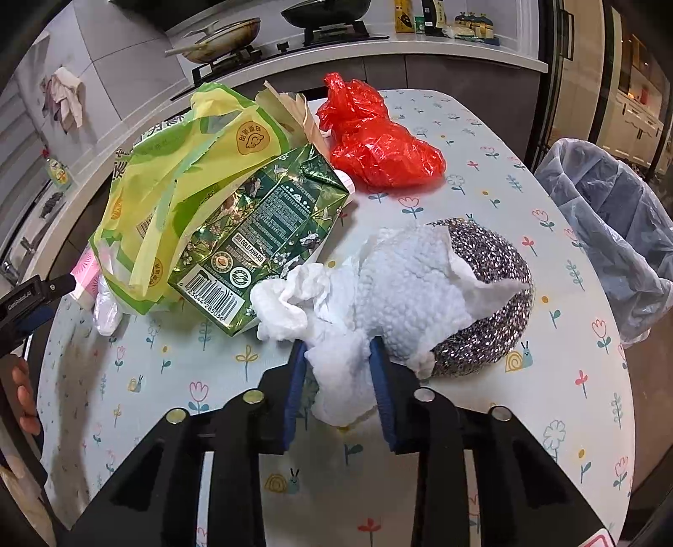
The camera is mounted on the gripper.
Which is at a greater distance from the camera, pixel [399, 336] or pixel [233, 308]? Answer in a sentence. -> Measured from the camera, the farther of pixel [399, 336] and pixel [233, 308] is pixel [233, 308].
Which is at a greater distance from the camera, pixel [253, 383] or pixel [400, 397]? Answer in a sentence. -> Measured from the camera, the farther of pixel [253, 383] and pixel [400, 397] is pixel [253, 383].
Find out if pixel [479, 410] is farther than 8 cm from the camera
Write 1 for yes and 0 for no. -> 1
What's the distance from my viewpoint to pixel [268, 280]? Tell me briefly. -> The camera depth at pixel [268, 280] is 12.4 cm.
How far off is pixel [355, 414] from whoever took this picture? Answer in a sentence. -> From where the picture was taken, pixel [355, 414] is about 11.0 cm away.
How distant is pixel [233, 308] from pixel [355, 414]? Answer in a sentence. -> The vector from pixel [355, 414] to pixel [233, 308] has a length of 7.9 cm.
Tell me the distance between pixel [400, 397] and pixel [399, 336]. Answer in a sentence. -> Taking depth into account, pixel [400, 397] and pixel [399, 336] are 2.8 cm apart.
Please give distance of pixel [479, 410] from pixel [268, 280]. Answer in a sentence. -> The direct distance between pixel [479, 410] and pixel [268, 280] works out to 12.2 cm.
